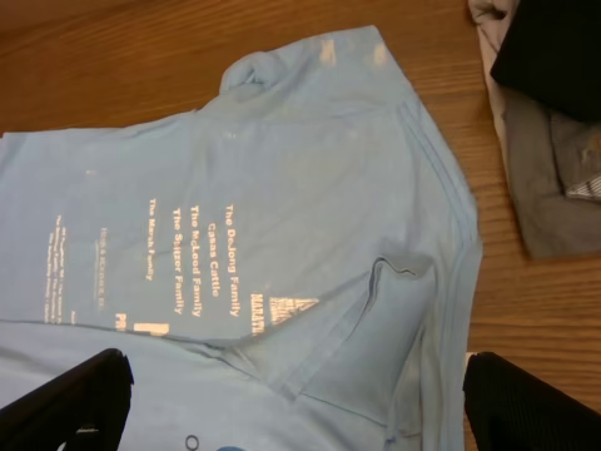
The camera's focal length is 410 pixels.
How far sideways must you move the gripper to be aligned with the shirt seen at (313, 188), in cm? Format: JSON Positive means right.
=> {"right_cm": 1.4}
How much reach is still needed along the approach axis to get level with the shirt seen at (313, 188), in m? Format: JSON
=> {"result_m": 0.306}
